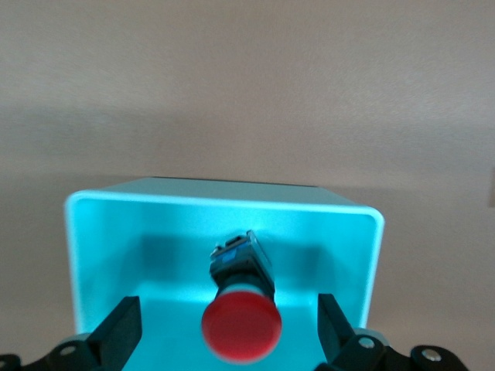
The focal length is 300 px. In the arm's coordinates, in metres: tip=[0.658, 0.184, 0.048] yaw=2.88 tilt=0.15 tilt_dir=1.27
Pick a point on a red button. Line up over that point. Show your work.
Red button: at (241, 324)
Spot straight below the gripper: (231, 302)
Gap right in the picture ≈ 0.007 m
Gap up in the picture ≈ 0.008 m (measured in the arm's xy plane; from this camera angle, the point appears below the landing spot)
Picture right, in the arm's axes = (cos(yaw), sin(yaw)) = (cos(2.88), sin(2.88)) = (-0.966, 0.259)
Picture up, in the arm's axes = (-sin(yaw), cos(yaw)) = (-0.259, -0.966)
Move = gap right × picture right + gap up × picture up = 0.007 × (-0.966, 0.259) + 0.008 × (-0.259, -0.966) = (-0.009, -0.006) m
Goal = tip + move = (0.658, 0.184) + (-0.009, -0.006) = (0.649, 0.178) m
Length of the move = √((-0.009)² + (-0.006)²) = 0.011 m
Lined up before the move (within 0.02 m)? 0.011 < 0.02, so yes
